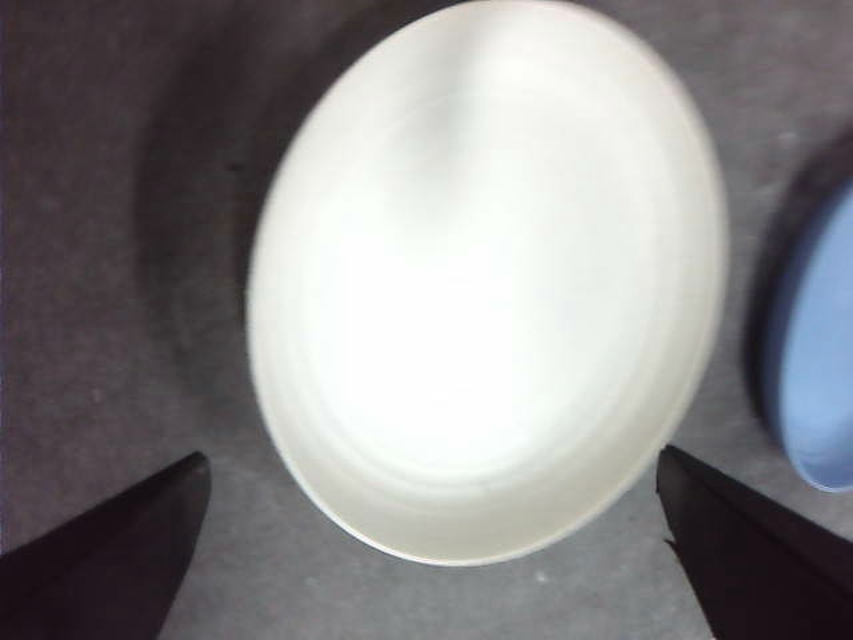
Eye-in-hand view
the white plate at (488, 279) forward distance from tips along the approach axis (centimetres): 12.7
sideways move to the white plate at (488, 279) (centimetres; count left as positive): -2.0
